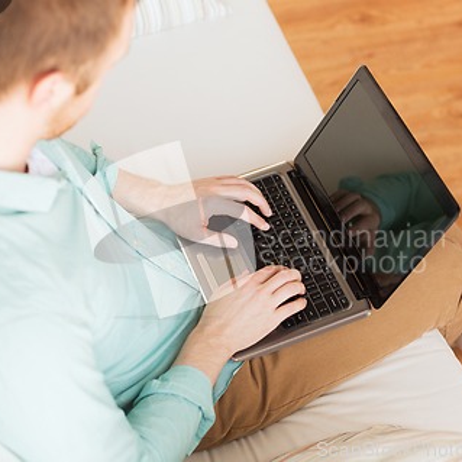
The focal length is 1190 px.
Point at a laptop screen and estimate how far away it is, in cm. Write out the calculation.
Location: (374, 189)
Edges: (348, 84), (400, 281)
Size in the image = sqrt((400 - 348)**2 + (281 - 84)**2) = 204 px
Actual size ~ 30.8 cm
Distance = focal length * actual size / size in the image = 1190 * 30.8 / 204 = 179.7 cm
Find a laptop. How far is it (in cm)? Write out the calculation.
Location: (336, 217)
Edges: (235, 357), (412, 136)
Size in the image = sqrt((412 - 235)**2 + (357 - 136)**2) = 283 px
Actual size ~ 43.2 cm
Distance = focal length * actual size / size in the image = 1190 * 43.2 / 283 = 181.7 cm
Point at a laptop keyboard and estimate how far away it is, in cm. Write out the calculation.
Location: (296, 254)
Edges: (261, 178), (325, 316)
Size in the image = sqrt((325 - 261)**2 + (316 - 178)**2) = 152 px
Actual size ~ 23.6 cm
Distance = focal length * actual size / size in the image = 1190 * 23.6 / 152 = 184.8 cm
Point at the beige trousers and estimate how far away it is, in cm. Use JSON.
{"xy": [362, 342], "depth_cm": 180.1}
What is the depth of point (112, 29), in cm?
130.9
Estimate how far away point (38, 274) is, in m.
1.45
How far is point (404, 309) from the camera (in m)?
1.82
